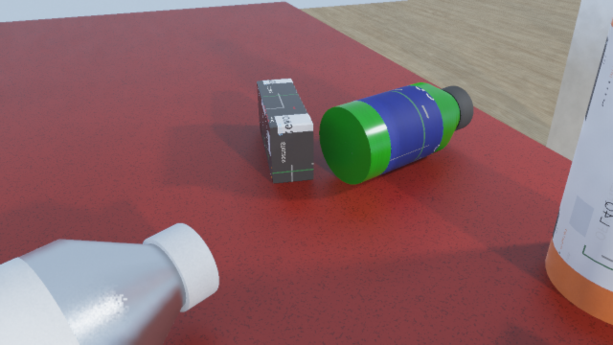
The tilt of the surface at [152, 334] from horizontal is 87 deg.
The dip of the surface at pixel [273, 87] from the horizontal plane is 0 deg.
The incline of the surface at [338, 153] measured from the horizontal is 90 deg.
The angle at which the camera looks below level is 29 deg.
